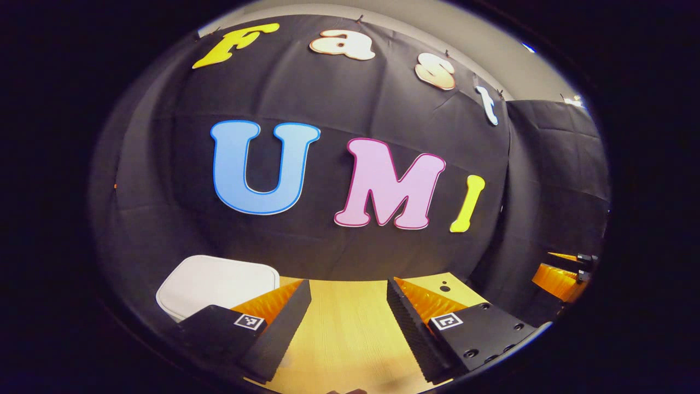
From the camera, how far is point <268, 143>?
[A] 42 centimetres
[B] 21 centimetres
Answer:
A
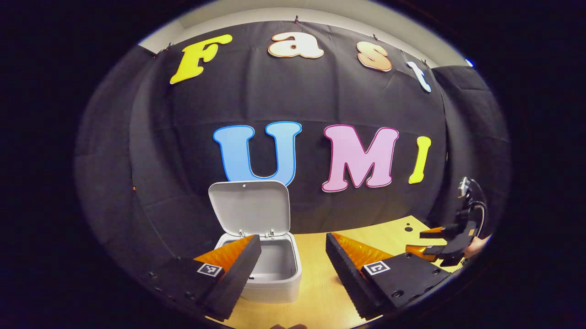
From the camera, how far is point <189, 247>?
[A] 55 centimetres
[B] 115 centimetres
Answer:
A
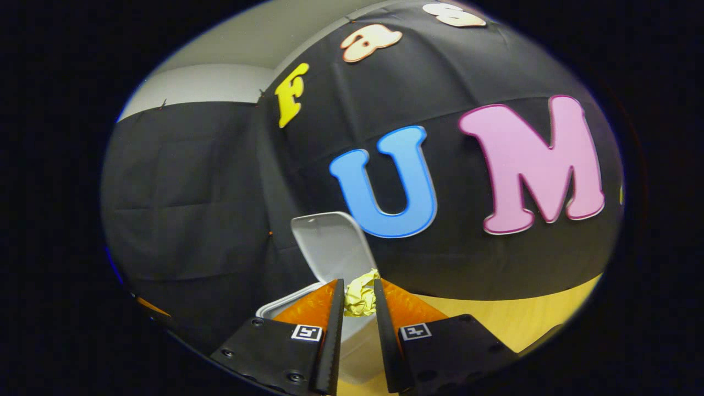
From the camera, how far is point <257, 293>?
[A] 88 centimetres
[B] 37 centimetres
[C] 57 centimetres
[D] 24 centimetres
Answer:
C
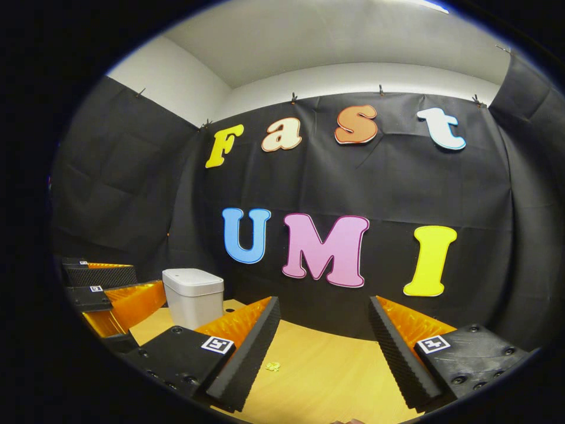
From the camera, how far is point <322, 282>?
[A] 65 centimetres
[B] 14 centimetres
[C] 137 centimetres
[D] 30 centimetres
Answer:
A
